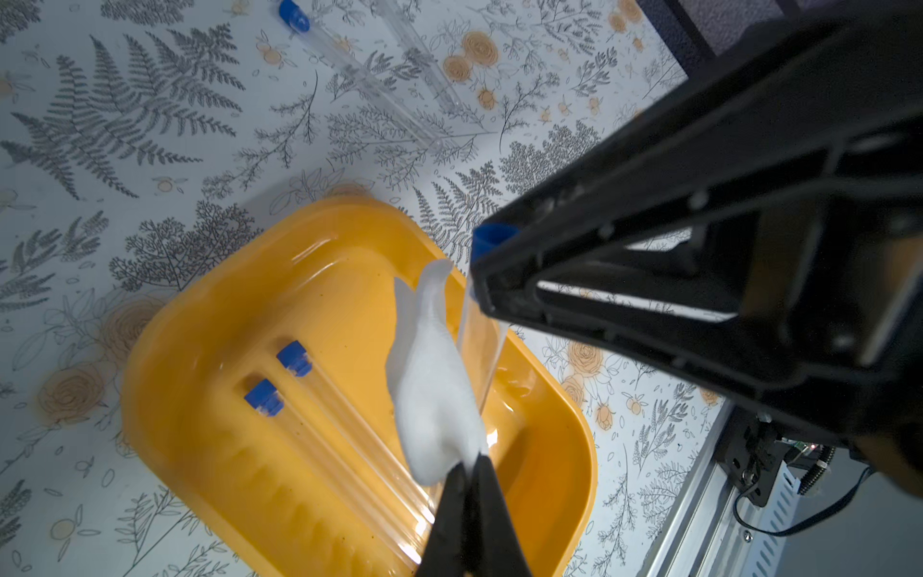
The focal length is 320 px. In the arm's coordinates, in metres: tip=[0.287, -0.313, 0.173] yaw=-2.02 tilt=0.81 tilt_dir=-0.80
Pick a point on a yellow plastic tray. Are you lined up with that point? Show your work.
Yellow plastic tray: pixel (305, 285)
Spot straight below the gripper: (395, 421)
Offset right in the picture ~ -0.067 m
Offset up in the picture ~ 0.086 m
Picture right, in the arm's axes = (cos(yaw), sin(yaw)) = (cos(-2.02), sin(-2.02)) = (-0.434, -0.901)
Picture up, in the arm's axes = (-sin(yaw), cos(yaw)) = (0.901, -0.434)
Move = offset right * picture right + offset up * picture up = -0.067 * (-0.434, -0.901) + 0.086 * (0.901, -0.434) = (0.107, 0.023) m
New position = tip + move = (0.287, -0.313) + (0.107, 0.023) = (0.394, -0.290) m
Distance to move = sqrt(0.107**2 + 0.023**2) = 0.109 m
Lined up (within 0.02 m)? 0.109 >= 0.02, so no
